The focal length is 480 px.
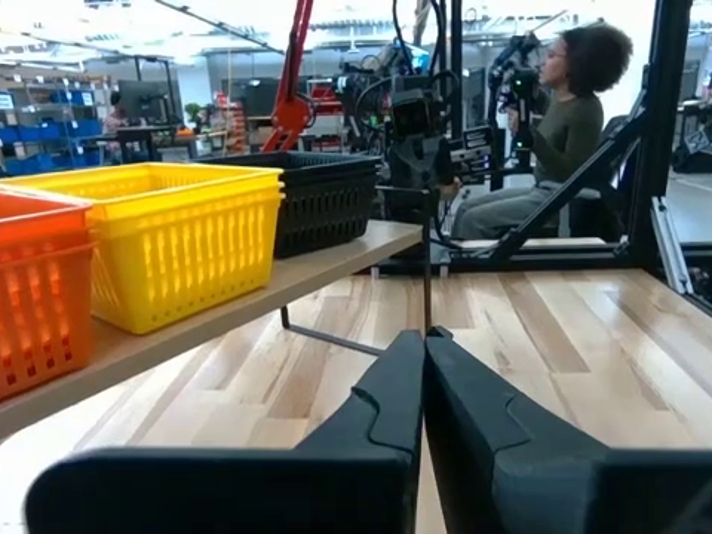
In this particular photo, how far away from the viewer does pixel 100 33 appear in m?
4.14

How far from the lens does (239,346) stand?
560mm

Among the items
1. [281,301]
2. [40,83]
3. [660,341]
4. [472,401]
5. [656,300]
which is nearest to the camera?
[472,401]

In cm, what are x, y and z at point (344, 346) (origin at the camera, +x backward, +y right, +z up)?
(-54.2, -1.2, -8.9)

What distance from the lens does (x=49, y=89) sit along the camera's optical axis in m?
4.11

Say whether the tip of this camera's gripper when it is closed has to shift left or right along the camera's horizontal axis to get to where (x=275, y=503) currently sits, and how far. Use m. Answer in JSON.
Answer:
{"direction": "left", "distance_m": 0.022}

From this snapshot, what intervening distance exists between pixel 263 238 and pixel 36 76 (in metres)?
4.81

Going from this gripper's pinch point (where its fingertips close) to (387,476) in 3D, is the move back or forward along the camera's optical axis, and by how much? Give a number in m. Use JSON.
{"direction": "back", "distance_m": 0.075}

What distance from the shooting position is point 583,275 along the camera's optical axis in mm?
709

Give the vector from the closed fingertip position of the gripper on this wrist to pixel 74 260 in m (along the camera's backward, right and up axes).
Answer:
(-0.087, -0.127, 0.022)

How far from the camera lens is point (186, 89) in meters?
4.33

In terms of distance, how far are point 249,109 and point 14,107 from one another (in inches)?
71.84

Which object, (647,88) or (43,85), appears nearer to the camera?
(647,88)

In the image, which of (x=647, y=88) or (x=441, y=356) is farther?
(x=647, y=88)

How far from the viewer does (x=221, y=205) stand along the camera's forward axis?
0.841 ft

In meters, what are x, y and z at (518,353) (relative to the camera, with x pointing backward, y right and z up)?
(-0.497, 0.172, -0.092)

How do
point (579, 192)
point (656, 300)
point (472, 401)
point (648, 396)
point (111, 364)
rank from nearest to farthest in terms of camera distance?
1. point (472, 401)
2. point (111, 364)
3. point (648, 396)
4. point (656, 300)
5. point (579, 192)

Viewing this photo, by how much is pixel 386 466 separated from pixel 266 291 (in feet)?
0.89

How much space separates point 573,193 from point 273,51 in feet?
13.20

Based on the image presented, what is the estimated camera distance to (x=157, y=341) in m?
0.24

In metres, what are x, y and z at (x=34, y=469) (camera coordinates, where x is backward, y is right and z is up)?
(-0.379, -0.246, -0.155)

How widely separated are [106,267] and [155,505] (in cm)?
22.3

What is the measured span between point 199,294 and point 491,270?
1.872ft

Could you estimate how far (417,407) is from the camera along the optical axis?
0.07 meters

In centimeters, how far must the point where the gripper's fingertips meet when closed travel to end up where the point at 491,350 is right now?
42.6

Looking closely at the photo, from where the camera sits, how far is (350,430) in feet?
0.20

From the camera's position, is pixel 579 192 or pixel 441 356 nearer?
pixel 441 356
